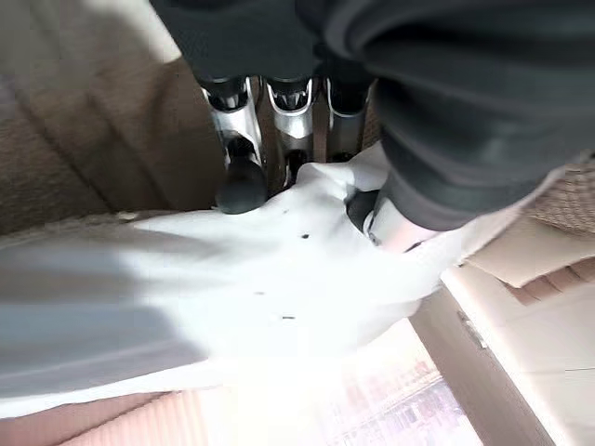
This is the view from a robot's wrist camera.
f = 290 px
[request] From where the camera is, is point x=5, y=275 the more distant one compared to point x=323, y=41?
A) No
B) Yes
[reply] B)
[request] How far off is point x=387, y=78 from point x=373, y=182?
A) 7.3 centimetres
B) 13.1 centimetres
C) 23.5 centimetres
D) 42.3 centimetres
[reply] A)
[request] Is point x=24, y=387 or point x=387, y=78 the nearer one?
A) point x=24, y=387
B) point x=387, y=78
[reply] B)
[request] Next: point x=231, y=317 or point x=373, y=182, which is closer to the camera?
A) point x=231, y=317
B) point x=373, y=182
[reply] B)
